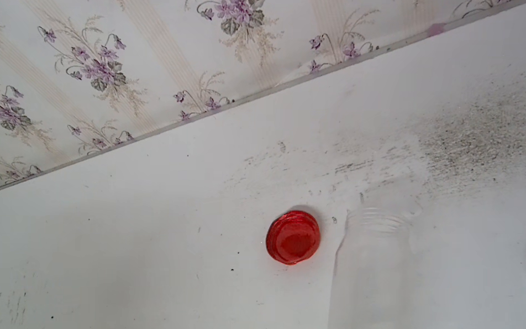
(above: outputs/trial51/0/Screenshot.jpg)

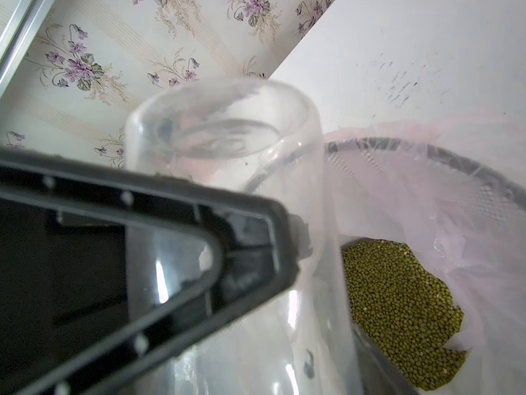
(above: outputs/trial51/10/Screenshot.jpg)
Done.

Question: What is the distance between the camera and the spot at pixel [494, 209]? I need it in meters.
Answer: About 0.124 metres

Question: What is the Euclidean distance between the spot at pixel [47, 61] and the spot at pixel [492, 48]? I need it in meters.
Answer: About 0.738 metres

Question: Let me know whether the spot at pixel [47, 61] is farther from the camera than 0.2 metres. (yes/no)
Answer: Yes

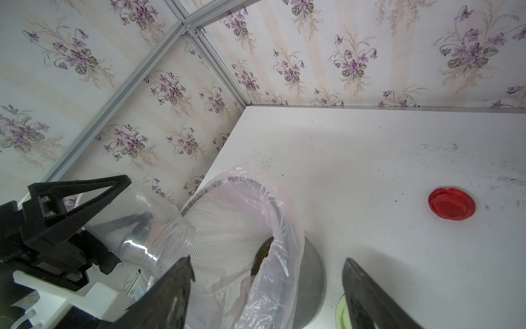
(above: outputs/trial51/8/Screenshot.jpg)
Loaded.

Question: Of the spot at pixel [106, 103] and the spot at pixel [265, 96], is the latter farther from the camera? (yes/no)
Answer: Yes

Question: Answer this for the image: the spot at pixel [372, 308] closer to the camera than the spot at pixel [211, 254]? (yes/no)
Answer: Yes

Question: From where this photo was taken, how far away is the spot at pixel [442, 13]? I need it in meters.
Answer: About 0.369 metres

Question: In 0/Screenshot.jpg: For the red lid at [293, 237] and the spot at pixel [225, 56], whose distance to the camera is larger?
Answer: The spot at pixel [225, 56]

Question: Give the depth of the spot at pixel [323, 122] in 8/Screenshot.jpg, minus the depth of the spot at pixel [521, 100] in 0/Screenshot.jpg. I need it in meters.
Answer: 0.198 metres

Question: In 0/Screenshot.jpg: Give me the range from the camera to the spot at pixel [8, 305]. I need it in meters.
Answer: About 0.578 metres

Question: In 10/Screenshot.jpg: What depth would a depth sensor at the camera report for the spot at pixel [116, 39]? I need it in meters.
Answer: About 0.446 metres

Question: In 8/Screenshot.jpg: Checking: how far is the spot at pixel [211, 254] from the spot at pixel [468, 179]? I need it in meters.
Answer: About 0.540 metres

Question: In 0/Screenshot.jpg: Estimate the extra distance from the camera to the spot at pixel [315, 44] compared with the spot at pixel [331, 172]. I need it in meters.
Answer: About 0.098 metres

